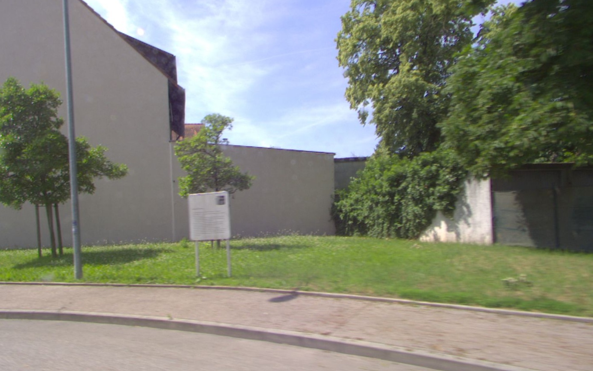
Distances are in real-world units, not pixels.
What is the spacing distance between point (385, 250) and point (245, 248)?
415 centimetres

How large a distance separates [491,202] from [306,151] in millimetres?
9788

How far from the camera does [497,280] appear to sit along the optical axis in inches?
264

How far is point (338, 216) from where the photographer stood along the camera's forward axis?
20.7 meters

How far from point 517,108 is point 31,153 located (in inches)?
468

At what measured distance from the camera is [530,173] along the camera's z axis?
13.4 metres

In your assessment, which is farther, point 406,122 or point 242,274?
point 406,122

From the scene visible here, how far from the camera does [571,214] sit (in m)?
10.6

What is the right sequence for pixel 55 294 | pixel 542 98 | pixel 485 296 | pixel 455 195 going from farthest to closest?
pixel 455 195, pixel 542 98, pixel 55 294, pixel 485 296

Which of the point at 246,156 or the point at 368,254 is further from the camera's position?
the point at 246,156

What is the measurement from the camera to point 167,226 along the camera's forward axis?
18040 mm

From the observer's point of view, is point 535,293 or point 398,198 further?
point 398,198

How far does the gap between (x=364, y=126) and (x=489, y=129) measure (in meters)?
16.7

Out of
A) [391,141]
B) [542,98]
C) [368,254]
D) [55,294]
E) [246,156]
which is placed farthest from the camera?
[391,141]

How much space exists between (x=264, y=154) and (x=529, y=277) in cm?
1420

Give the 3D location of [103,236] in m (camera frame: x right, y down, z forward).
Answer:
(-8.29, 2.08, 17.30)

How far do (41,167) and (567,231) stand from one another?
13299mm

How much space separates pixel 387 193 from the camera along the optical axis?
16.4 metres

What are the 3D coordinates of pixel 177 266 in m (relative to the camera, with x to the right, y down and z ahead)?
(-2.77, 1.80, 9.54)

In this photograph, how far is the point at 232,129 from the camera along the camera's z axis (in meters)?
13.8

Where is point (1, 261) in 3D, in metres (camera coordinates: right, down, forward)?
(-8.32, 2.05, 11.11)

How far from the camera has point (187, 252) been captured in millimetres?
11798

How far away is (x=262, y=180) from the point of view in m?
19.7
